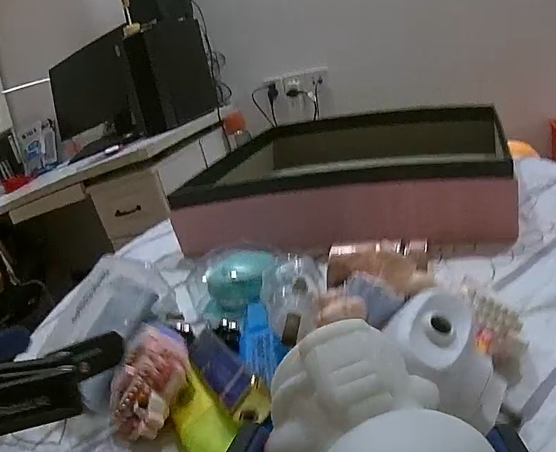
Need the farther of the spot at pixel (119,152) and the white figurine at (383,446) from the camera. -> The spot at pixel (119,152)
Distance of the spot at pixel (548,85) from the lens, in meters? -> About 1.127 meters
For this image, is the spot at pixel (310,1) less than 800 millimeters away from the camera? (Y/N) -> N
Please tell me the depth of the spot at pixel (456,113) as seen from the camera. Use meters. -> About 0.447 meters
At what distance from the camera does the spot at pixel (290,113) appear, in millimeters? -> About 1499 millimeters
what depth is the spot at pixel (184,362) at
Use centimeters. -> About 19.4 centimeters
